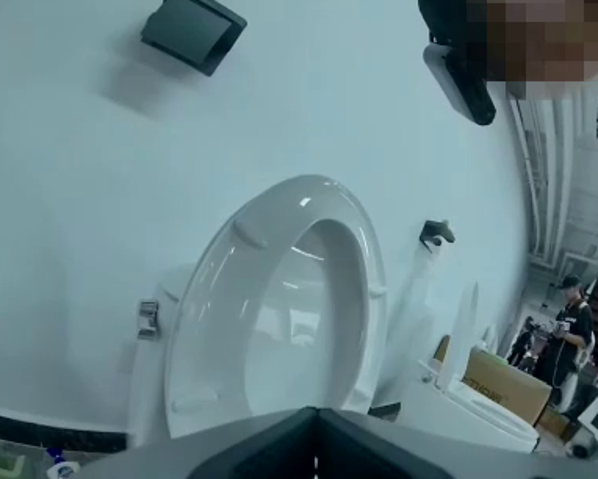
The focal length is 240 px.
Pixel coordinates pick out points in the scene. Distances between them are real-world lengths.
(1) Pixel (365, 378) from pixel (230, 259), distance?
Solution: Somewhere around 30.7 centimeters.
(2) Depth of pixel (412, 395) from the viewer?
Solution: About 86.0 centimeters from the camera.
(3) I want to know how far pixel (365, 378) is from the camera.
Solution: Around 35.1 centimeters.
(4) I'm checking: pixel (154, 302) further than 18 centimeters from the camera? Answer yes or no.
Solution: Yes.
